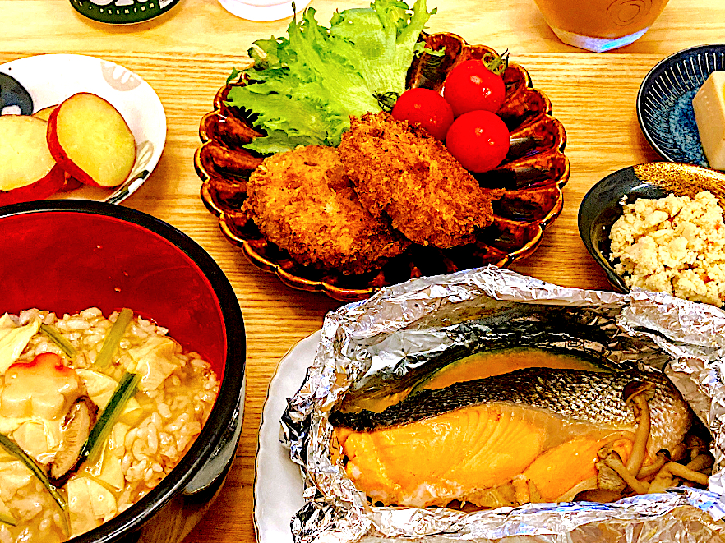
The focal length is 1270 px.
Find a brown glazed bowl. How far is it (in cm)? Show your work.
Position in the image: (505, 183)
Opposite edges: (203, 203), (568, 164)
Size in pixels = sqrt((568 - 203)^2 + (203 - 164)^2) = 367 px
Physical size ≈ 15.7 cm
Distance from the camera = focal length * physical size / size in pixels = 1270 * 15.7 / 367 = 54.3 cm
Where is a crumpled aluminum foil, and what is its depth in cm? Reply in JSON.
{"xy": [548, 324], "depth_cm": 48.5}
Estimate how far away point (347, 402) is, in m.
0.468
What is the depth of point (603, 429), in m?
0.458
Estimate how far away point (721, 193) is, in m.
0.537
